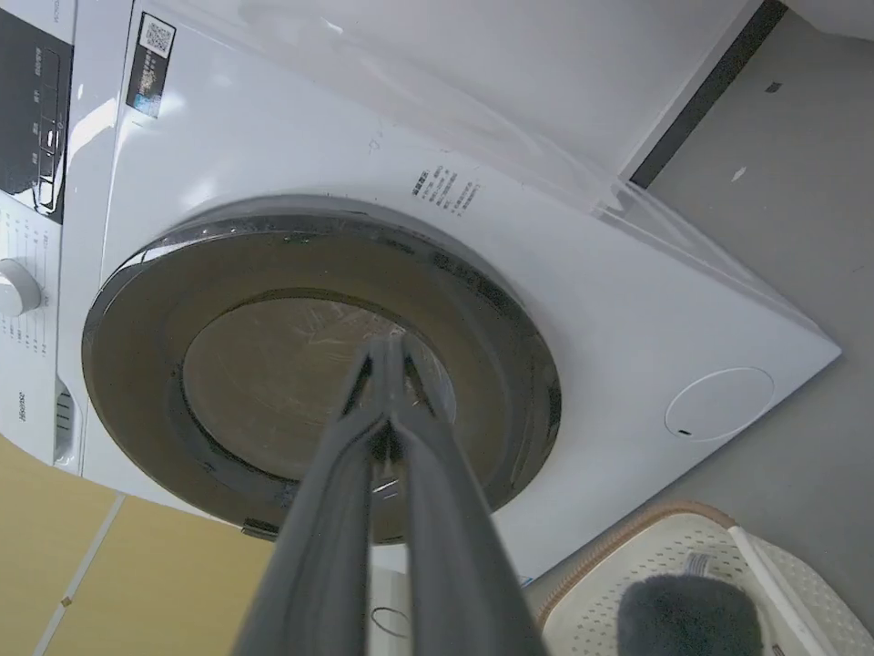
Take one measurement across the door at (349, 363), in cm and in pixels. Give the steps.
Physical size ≈ 45.0 cm
Opposite edges: (89, 392), (544, 342)
Size in pixels = √((544 − 89)² + (392 − 342)²) = 458 px
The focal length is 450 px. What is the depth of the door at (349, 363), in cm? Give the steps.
Depth = focal length × physical size ÷ size in pixels = 450 × 45.0 ÷ 458 = 44.2 cm
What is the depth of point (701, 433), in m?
0.504
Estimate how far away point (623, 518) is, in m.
0.618
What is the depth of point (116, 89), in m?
0.324
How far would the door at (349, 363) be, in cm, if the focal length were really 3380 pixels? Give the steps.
Depth = focal length × physical size ÷ size in pixels = 3380 × 45.0 ÷ 458 = 332.1 cm
